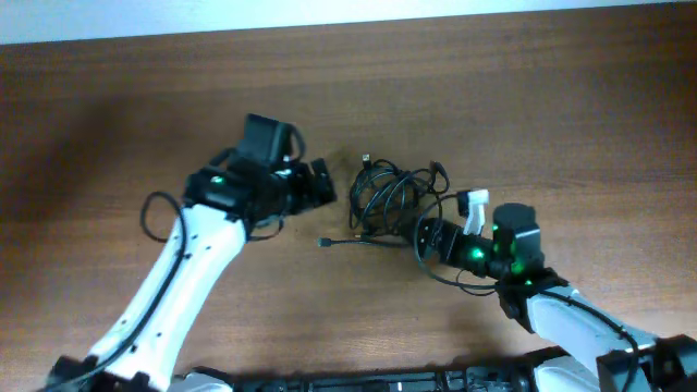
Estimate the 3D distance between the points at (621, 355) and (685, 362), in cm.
5.2
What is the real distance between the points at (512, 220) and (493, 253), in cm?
8.8
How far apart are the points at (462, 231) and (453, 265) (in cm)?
5.5
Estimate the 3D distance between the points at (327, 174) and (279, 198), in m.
0.095
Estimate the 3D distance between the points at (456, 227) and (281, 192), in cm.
28.4
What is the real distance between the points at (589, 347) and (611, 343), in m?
0.034
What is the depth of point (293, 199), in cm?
68.1
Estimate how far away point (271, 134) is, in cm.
57.6
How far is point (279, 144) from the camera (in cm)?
59.8
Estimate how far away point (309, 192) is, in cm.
68.7
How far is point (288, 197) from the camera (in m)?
0.662
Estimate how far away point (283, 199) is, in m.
0.650
